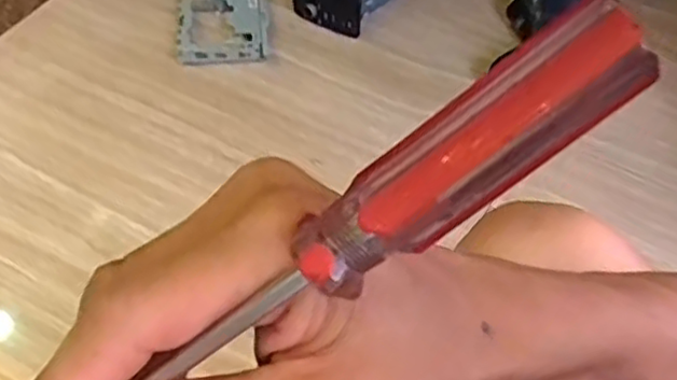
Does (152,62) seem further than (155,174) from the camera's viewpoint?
Yes

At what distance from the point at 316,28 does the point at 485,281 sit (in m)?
0.974

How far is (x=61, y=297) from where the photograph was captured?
88.9cm

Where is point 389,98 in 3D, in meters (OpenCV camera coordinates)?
(0.077, -0.133, 1.079)

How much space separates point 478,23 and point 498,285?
96.2 cm

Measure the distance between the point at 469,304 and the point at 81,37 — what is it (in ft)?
3.485

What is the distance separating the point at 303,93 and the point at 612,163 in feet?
1.477

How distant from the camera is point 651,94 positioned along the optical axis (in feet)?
3.377

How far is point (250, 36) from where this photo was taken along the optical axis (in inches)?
44.09

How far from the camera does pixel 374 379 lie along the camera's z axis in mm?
176

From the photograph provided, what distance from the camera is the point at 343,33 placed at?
1146 mm

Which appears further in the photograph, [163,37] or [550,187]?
[163,37]

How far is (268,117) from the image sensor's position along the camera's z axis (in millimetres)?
1069

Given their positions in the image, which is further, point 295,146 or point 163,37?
point 163,37

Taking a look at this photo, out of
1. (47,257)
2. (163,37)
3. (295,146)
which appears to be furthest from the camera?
(163,37)

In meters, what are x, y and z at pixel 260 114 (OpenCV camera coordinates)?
(-0.110, -0.107, 1.074)

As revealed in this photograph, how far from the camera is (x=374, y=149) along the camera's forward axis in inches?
39.98

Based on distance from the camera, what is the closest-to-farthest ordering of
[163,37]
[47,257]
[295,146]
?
[47,257], [295,146], [163,37]

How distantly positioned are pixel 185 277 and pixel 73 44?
3.468ft

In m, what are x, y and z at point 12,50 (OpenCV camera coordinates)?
(-0.474, -0.203, 1.130)

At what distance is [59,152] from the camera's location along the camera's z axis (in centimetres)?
102.4

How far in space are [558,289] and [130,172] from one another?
848mm

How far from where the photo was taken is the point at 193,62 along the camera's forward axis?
1110 millimetres
